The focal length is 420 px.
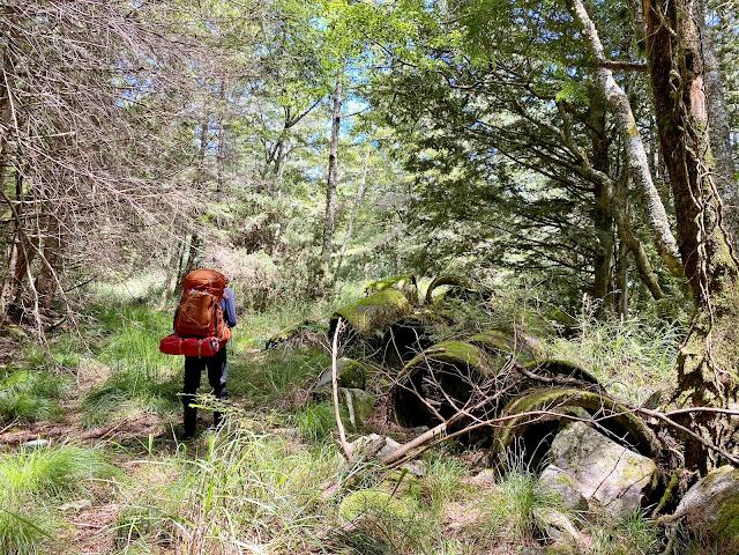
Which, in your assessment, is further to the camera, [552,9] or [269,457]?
[552,9]

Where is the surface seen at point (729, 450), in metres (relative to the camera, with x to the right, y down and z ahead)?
(2.34, 1.12, 2.70)

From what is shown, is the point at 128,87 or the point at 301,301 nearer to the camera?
the point at 128,87

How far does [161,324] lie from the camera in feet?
27.3

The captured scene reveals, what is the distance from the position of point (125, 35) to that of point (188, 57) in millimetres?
1100

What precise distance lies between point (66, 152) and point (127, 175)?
722 millimetres

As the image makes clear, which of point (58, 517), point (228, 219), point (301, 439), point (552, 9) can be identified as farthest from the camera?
point (228, 219)

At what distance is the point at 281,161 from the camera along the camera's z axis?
1659 centimetres

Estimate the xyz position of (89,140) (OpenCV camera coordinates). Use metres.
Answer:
(-2.81, -1.37, 4.16)

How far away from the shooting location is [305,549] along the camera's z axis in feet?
7.25

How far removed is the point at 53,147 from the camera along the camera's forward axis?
4082 millimetres

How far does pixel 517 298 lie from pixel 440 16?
575 cm

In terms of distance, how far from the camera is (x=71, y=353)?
20.7 ft

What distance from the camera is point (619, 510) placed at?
2.79 meters

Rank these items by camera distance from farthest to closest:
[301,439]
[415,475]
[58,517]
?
[301,439] > [415,475] > [58,517]

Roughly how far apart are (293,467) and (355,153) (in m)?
16.3

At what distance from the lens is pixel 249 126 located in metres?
13.2

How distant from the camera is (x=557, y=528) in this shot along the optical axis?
2645mm

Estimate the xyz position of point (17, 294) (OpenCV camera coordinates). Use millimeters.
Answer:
(-5545, 264, 6551)

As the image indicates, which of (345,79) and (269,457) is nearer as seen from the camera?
(269,457)

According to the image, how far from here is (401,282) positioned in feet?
26.2

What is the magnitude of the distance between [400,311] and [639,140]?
12.9ft

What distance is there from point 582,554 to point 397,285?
5.77m
